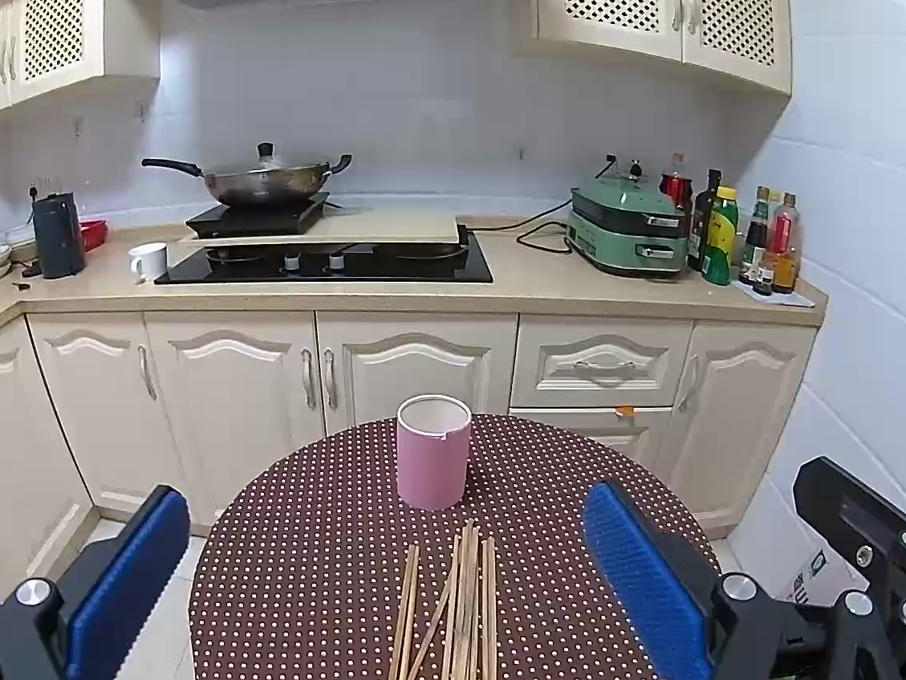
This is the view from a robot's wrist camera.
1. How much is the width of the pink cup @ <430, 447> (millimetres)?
76 mm wide.
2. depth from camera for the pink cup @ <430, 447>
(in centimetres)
That's 50.0 cm.
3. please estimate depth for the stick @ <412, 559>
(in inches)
It's roughly 18.3 in from the lens.
